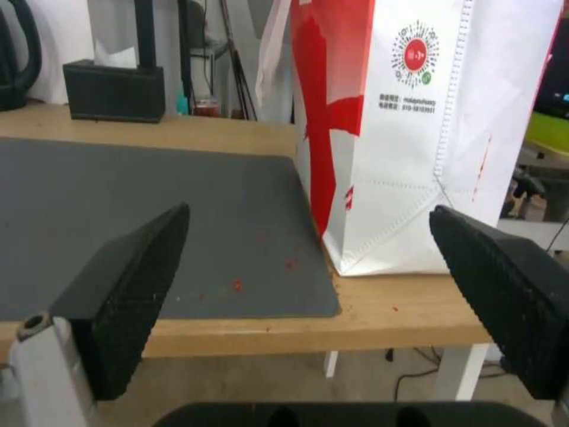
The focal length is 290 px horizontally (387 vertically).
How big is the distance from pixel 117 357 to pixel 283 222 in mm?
354

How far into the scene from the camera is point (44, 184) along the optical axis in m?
0.422

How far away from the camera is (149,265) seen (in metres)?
0.087

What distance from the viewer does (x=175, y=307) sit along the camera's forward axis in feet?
0.914

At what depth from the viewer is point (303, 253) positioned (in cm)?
36.8

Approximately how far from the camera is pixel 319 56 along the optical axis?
0.308 metres

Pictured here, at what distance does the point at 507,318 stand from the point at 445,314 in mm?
251

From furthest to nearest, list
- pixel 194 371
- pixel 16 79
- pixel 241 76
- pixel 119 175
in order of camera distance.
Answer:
pixel 241 76 > pixel 194 371 > pixel 16 79 > pixel 119 175

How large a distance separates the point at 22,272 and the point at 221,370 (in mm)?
970

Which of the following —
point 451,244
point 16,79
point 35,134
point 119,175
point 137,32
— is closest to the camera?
point 451,244

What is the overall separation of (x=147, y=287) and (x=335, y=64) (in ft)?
0.856

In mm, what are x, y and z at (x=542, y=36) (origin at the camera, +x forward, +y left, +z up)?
(267, -239, 124)

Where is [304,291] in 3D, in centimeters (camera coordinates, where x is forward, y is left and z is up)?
(31.6, -2.0, -6.4)

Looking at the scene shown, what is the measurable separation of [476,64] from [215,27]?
258.9 centimetres

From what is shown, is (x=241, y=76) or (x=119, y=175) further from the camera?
(x=241, y=76)

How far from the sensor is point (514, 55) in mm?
270

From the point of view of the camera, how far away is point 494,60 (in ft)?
0.887

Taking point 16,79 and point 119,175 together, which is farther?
point 16,79

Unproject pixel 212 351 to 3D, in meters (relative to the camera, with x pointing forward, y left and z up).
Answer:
(0.272, 0.070, -0.098)

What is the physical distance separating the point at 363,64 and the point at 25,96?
89.3cm

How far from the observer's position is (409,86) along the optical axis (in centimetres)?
27.5

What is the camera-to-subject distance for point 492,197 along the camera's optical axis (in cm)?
31.3

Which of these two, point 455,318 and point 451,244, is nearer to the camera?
point 451,244
